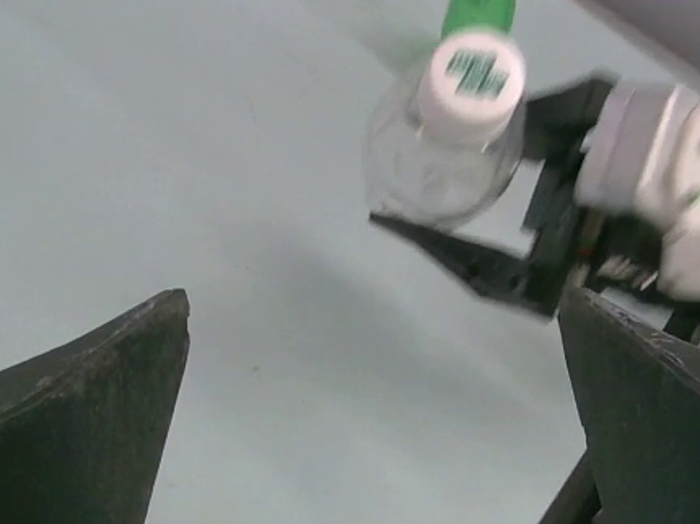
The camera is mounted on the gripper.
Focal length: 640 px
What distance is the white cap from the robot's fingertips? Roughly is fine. 8 centimeters
